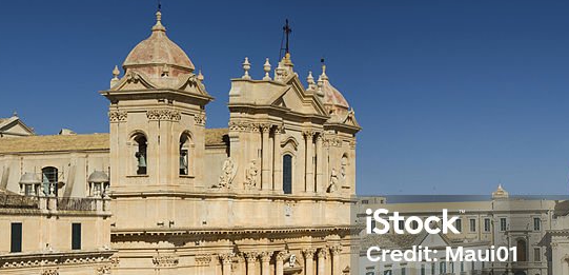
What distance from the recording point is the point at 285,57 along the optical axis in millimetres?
60617

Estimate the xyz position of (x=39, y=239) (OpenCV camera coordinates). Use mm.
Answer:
(-9370, 3901, 42943)

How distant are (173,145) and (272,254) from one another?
401 inches

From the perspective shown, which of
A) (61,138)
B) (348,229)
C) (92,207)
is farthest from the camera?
(348,229)

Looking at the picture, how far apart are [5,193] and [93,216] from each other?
16.1ft

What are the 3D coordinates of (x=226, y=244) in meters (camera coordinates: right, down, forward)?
(-2.69, 4.99, 52.48)

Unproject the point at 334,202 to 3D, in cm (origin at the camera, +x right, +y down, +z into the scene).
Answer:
(284, 368, 6395)

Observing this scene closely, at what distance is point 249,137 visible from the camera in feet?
178

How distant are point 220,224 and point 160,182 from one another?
4.72 meters

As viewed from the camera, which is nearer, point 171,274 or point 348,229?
point 171,274

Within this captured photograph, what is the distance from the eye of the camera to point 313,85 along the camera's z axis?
63285mm

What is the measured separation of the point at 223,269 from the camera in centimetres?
5244

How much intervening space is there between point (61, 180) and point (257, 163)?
31.1ft

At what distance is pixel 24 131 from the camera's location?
2599 inches

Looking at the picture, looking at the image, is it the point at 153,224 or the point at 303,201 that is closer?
the point at 153,224

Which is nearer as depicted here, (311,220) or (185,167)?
(185,167)

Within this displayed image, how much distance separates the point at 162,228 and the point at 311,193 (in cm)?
1413

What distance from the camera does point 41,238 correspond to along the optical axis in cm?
4307

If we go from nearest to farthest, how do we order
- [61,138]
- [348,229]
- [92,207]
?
1. [92,207]
2. [61,138]
3. [348,229]

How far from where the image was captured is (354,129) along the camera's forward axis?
6776 cm

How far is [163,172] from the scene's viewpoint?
48616 mm

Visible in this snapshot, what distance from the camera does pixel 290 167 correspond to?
58.8 m

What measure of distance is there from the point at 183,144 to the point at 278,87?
24.3 ft
